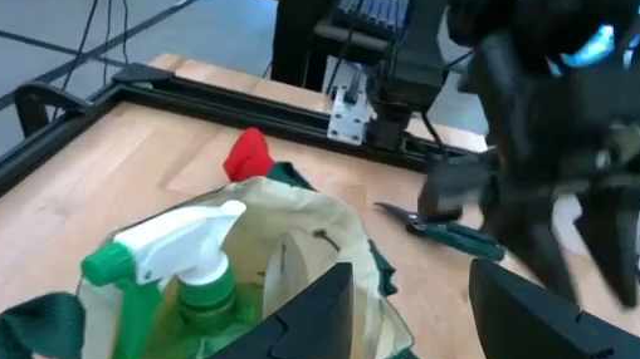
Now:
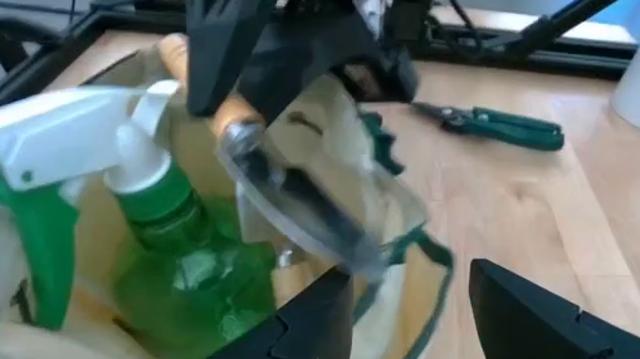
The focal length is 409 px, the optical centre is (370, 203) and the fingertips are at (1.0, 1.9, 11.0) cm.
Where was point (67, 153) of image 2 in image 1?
[172, 258]
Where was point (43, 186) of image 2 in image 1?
[152, 281]
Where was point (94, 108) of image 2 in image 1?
[196, 227]
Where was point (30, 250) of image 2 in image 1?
[124, 326]
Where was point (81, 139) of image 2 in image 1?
[181, 248]
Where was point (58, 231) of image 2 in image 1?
[147, 313]
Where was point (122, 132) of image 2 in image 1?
[204, 242]
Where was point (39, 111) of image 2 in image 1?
[168, 230]
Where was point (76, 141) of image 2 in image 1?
[179, 249]
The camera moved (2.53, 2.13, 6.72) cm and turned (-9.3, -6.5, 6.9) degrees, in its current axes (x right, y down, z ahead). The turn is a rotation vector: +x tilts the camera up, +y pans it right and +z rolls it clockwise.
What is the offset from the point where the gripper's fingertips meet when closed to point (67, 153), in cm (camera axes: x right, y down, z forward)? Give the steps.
In image 1: (172, 258)
Lens distortion: small
Corrected for the turn = (172, 258) rotated by (9.3, 6.5, -6.9) degrees = (232, 210)
Disparity in x = 232 - 67 = 165 px
Pixels from centre = 232 - 370 = -138 px
Depth = (focal length * move right - pixels from centre * move ahead) / disparity = (409 * 2.53 - (-138) * 6.72) / 165 = (1034.77 - (-927.36)) / 165 = 1962.13 / 165 = 11.9 cm
Right of the camera ~ -9.0 cm
Down from the camera ~ -1.5 cm
From the fingertips = (right, down, depth) - fingertips = (-9.0, -1.5, 11.9) - (1.0, 1.9, 11.0) = (-10.0, -3.4, 0.9) cm
Is that point where the fingertips would close? no
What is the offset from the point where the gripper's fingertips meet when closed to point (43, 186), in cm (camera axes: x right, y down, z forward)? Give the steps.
In image 1: (152, 281)
Lens distortion: small
Corrected for the turn = (152, 281) rotated by (9.3, 6.5, -6.9) degrees = (218, 233)
Disparity in x = 218 - 43 = 175 px
Pixels from centre = 218 - 370 = -152 px
Depth = (focal length * move right - pixels from centre * move ahead) / disparity = (409 * 2.53 - (-152) * 6.72) / 175 = (1034.77 - (-1021.44)) / 175 = 2056.21 / 175 = 11.7 cm
Right of the camera = (x - centre x) * depth / focal length = (43 - 370) * 11.7 / 409 = -9.4 cm
Down from the camera = (y - centre y) * depth / focal length = (186 - 203) * 11.7 / 409 = -0.5 cm
From the fingertips = (right, down, depth) - fingertips = (-9.4, -0.5, 11.7) - (1.0, 1.9, 11.0) = (-10.4, -2.4, 0.7) cm
Is that point where the fingertips would close? no
